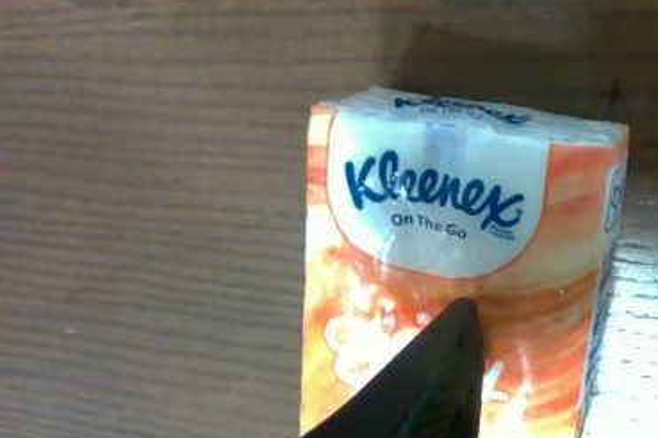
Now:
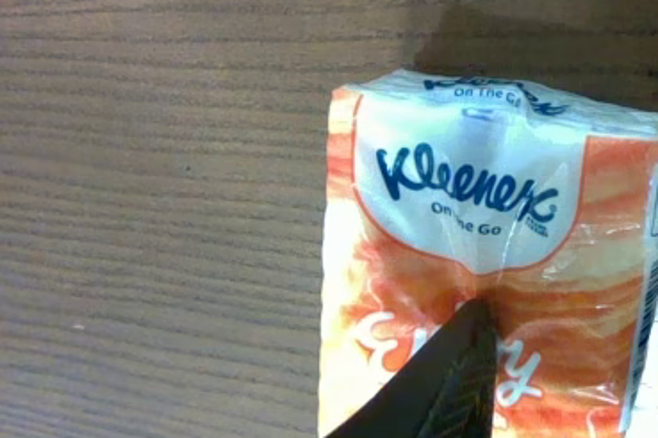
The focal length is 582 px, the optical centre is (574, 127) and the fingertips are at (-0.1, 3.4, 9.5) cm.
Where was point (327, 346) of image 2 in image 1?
[306, 345]
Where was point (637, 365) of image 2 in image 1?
[594, 353]
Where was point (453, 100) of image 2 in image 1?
[420, 116]
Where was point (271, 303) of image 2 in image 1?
[257, 306]
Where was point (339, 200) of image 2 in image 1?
[316, 207]
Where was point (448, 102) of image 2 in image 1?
[415, 118]
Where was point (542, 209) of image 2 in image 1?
[509, 214]
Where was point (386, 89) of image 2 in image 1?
[359, 105]
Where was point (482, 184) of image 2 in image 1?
[446, 185]
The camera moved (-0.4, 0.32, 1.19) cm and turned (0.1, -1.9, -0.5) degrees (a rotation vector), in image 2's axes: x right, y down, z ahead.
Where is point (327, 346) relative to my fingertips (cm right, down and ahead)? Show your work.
In image 1: (306, 345)
Lens distortion: small
Without the rotation = (306, 345) rotated by (-0.1, 1.9, 0.5) degrees = (327, 341)
Shift in y = 341 - 346 = -5 px, too small to triangulate
Estimated depth: about 9.0 cm
Right of the camera = (x - centre x) * depth / focal length = (327 - 574) * 9.0 / 582 = -3.8 cm
Down from the camera = (y - centre y) * depth / focal length = (346 - 127) * 9.0 / 582 = 3.4 cm
From the fingertips = (right, down, depth) - fingertips = (-3.8, 3.4, 9.0) - (-0.1, 3.4, 9.5) = (-3.7, 0.0, -0.5) cm
Between the fingers? maybe
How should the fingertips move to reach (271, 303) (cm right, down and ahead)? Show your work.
In image 1: (257, 306)
Lens distortion: small, but the point shifts too little to triangulate reliably
Estimated depth: about 12.8 cm
Right of the camera = (x - centre x) * depth / focal length = (271 - 574) * 12.8 / 582 = -6.7 cm
Down from the camera = (y - centre y) * depth / focal length = (303 - 127) * 12.8 / 582 = 3.9 cm
From the fingertips = (right, down, depth) - fingertips = (-6.7, 3.9, 12.8) - (-0.1, 3.4, 9.5) = (-6.6, 0.5, 3.3) cm
Between the fingers? no
